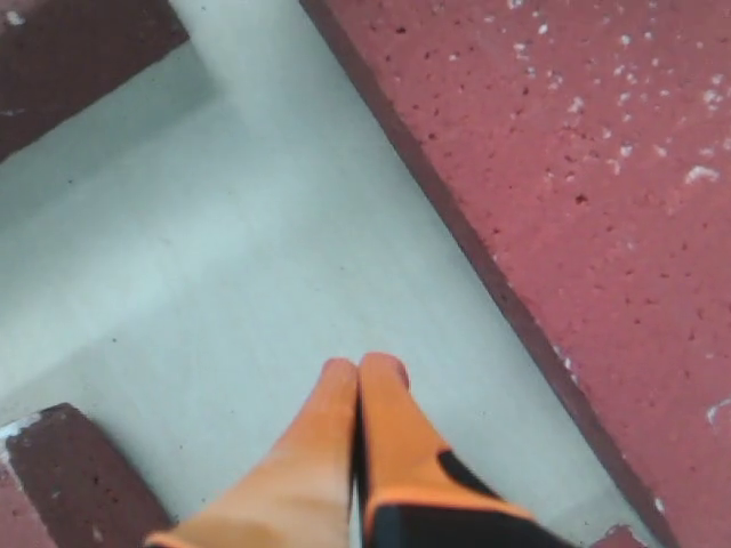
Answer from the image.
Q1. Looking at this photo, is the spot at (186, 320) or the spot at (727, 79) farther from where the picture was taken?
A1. I think the spot at (186, 320).

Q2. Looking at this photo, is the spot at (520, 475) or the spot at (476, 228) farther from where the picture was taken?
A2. I think the spot at (520, 475).

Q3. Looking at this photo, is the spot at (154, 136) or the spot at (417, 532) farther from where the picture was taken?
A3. I think the spot at (154, 136).

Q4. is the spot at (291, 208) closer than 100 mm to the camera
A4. No

